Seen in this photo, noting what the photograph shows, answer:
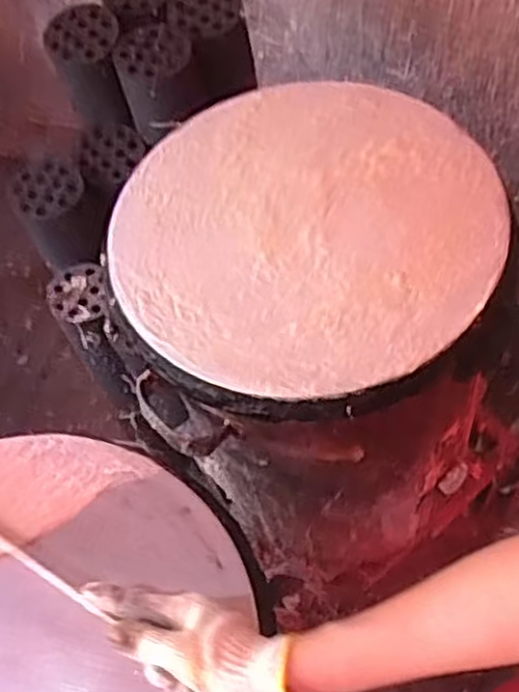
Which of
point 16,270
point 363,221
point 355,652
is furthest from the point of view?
point 16,270

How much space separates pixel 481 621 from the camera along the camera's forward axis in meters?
0.411

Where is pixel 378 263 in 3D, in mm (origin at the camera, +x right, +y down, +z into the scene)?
(112, -71, 710)

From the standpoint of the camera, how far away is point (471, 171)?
2.507 ft

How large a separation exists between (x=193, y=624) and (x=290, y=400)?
23.5cm

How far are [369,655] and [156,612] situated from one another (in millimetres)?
158

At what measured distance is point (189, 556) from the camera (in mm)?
592

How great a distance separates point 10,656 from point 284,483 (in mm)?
373

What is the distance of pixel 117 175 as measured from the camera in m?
1.159

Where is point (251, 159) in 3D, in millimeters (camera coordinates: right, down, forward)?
(-3, -176, 805)

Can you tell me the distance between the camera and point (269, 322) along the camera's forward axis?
0.690 metres

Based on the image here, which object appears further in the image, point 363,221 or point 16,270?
point 16,270

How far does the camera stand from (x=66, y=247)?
1.172 meters

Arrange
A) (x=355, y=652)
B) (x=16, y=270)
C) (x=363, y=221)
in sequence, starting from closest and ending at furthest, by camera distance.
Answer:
(x=355, y=652)
(x=363, y=221)
(x=16, y=270)

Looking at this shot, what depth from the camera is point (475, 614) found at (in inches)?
16.22

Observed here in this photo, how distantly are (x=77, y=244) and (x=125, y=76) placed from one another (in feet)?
0.768

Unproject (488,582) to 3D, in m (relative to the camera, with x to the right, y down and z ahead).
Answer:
(0.135, 0.138, 0.409)

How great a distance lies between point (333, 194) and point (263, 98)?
164 mm

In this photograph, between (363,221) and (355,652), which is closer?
(355,652)

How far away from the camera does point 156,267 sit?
750 millimetres

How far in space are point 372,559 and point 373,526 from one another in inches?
6.84

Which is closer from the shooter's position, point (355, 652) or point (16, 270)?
point (355, 652)

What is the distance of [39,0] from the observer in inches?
66.99
